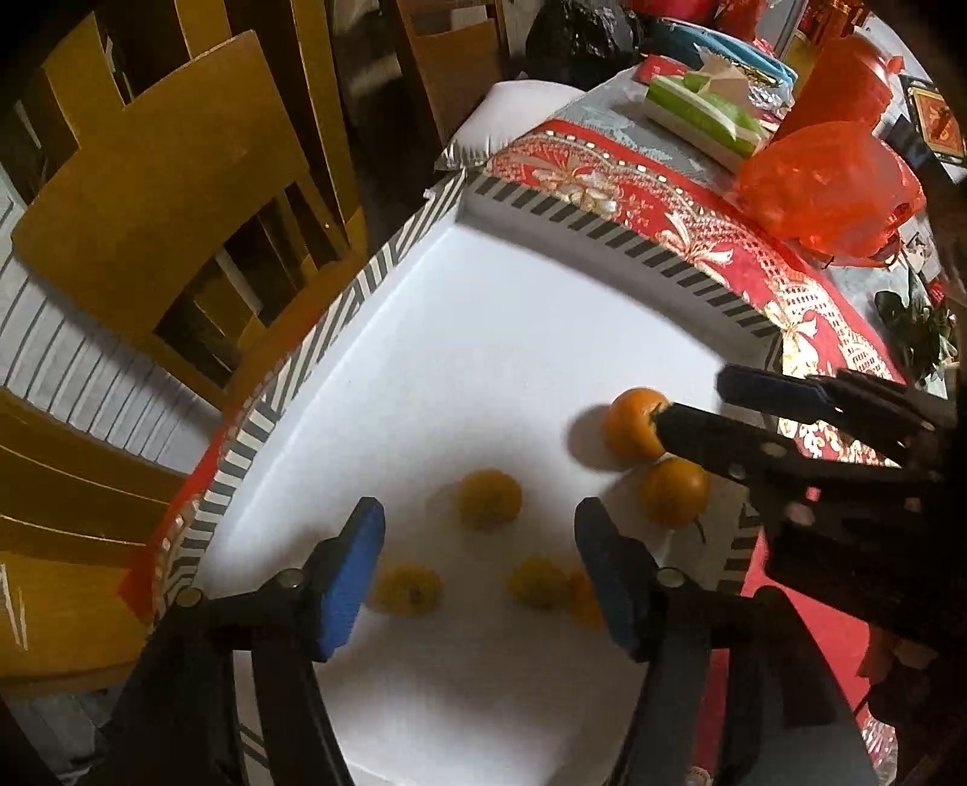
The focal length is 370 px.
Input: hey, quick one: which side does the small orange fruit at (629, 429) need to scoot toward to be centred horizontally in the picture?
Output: left
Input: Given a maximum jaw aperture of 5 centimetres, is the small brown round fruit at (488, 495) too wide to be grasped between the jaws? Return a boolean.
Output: false
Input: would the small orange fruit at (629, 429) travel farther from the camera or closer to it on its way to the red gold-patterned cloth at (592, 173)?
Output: farther
